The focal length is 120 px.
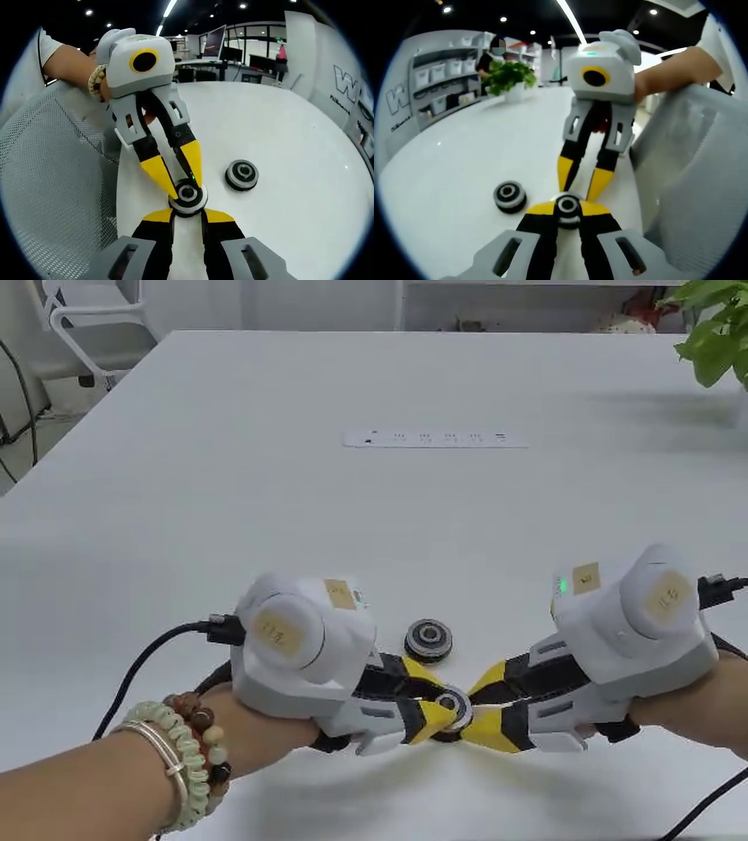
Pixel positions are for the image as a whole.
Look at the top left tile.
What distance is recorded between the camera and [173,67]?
0.360 ft

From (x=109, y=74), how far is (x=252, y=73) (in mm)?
2256

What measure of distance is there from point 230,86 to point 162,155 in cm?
49.9

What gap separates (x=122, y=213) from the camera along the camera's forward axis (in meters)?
0.118

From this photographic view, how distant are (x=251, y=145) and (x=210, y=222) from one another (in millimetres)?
167

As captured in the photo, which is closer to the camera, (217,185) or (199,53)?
(217,185)

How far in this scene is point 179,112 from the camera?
0.134m

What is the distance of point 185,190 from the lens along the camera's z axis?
0.124 m

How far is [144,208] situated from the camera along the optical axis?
12.7cm

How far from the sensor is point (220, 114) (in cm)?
28.4

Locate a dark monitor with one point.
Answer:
(213, 41)

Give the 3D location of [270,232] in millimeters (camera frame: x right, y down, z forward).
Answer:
(94, 96, 93)

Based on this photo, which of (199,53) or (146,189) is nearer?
(146,189)

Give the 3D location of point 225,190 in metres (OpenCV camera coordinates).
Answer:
(0.046, 0.051, 0.143)

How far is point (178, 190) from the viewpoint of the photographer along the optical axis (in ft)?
0.403

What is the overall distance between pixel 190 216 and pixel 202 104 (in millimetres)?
294

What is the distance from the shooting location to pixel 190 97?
37.7 centimetres

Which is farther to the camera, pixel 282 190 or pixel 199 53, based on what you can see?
pixel 199 53
